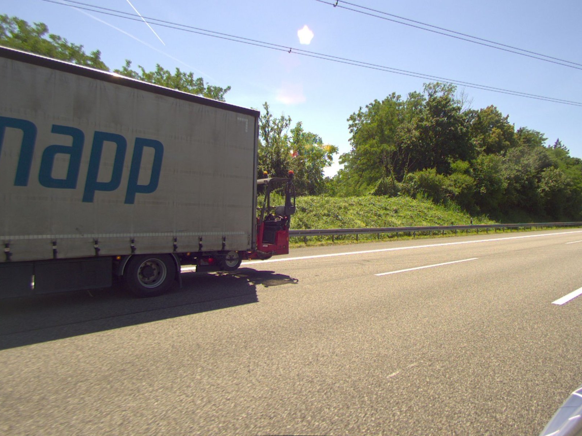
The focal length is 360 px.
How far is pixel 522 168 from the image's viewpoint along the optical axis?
49960 mm

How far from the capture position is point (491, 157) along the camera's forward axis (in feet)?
138

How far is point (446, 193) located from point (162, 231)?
124ft

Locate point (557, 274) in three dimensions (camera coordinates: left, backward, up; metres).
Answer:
(-6.61, -8.90, -1.36)

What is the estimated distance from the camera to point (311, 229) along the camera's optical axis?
20831 millimetres

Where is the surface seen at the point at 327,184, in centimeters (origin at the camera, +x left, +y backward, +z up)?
(-366, -3559, 320)

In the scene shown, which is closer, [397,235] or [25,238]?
[25,238]

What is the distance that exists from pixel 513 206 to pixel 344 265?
52.2m

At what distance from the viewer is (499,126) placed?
5755 centimetres

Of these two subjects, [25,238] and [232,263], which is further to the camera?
[232,263]

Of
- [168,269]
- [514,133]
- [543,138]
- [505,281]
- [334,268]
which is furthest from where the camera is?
[543,138]

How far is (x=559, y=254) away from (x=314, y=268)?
10295 mm

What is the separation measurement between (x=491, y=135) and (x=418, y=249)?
49.7m

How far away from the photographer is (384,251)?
14.4m

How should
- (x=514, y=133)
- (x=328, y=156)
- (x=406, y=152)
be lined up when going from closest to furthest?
(x=328, y=156), (x=406, y=152), (x=514, y=133)

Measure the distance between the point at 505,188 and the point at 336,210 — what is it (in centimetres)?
2689

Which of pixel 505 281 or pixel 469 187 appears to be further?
pixel 469 187

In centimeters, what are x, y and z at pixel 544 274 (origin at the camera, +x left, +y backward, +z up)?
(-631, -895, -135)

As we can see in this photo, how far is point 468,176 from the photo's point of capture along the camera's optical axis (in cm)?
3925

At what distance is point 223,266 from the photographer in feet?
26.5

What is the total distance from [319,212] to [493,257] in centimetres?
1283

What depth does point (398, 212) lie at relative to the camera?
29.5 m

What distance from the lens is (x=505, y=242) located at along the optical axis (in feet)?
64.4
